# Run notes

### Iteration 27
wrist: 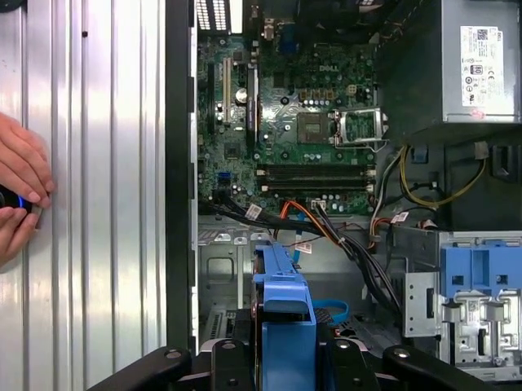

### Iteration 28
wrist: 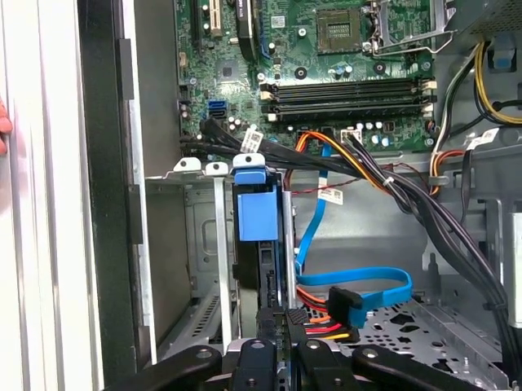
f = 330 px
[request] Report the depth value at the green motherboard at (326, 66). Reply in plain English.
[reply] I'd say 0.313 m.
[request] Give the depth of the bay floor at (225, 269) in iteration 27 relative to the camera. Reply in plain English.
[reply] Close to 0.452 m.
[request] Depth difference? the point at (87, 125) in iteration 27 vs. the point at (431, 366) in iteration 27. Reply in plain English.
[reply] Around 0.350 m deeper.
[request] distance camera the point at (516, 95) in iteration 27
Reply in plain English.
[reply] About 0.310 m.
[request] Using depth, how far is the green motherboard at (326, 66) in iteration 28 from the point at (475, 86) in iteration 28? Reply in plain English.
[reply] Close to 0.134 m.
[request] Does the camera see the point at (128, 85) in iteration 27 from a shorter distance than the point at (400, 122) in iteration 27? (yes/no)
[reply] no
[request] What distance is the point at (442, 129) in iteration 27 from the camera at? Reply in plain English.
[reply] About 0.342 m from the camera.
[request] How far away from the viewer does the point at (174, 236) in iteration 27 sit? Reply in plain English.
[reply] The point at (174, 236) in iteration 27 sits about 0.278 m away.
